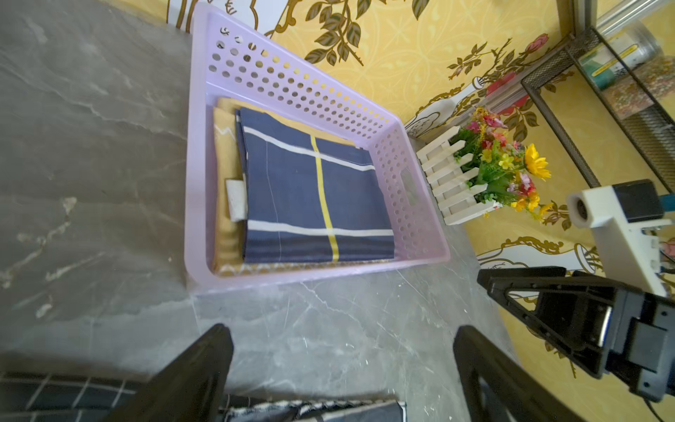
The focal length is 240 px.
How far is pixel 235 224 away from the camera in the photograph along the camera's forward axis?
8.75 inches

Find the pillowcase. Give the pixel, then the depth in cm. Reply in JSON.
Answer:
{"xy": [310, 190], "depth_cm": 29.0}

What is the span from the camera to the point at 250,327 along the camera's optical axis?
21.7cm

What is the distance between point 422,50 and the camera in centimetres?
47.0

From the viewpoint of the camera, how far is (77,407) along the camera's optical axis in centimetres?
12.9

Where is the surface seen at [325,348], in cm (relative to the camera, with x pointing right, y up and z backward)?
(-1.5, -14.6, -25.6)

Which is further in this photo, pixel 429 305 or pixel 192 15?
pixel 429 305

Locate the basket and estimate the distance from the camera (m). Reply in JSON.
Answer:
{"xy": [197, 183], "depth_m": 0.155}

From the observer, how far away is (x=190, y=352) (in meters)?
0.079

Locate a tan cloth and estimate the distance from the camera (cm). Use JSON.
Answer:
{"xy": [225, 152], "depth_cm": 24.0}

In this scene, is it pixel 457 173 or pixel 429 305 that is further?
pixel 457 173

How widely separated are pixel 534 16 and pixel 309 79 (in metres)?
0.497

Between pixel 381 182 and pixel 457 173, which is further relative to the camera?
pixel 457 173

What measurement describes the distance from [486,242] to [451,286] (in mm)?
292

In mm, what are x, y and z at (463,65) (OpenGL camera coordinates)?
(284, 298, -537)

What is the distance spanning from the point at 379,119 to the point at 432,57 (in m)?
0.198

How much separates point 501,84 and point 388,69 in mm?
376

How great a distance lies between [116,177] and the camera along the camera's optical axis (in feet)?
0.643

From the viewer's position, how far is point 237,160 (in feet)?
0.806

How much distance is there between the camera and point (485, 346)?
7.7 centimetres
